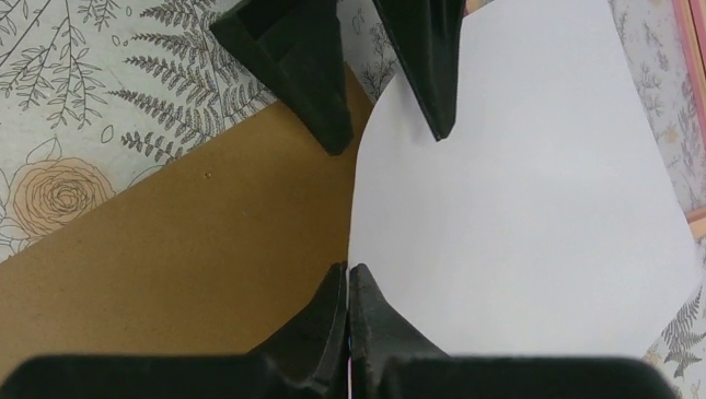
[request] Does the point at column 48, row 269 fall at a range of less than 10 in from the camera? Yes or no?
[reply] Yes
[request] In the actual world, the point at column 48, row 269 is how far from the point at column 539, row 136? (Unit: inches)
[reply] About 8.7 in
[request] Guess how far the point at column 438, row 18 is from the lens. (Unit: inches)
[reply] About 7.1 in
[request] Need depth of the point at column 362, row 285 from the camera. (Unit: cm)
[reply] About 11.8 cm
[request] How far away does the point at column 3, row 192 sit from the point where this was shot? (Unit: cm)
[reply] About 19.6 cm
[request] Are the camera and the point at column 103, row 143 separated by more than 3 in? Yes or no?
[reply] Yes
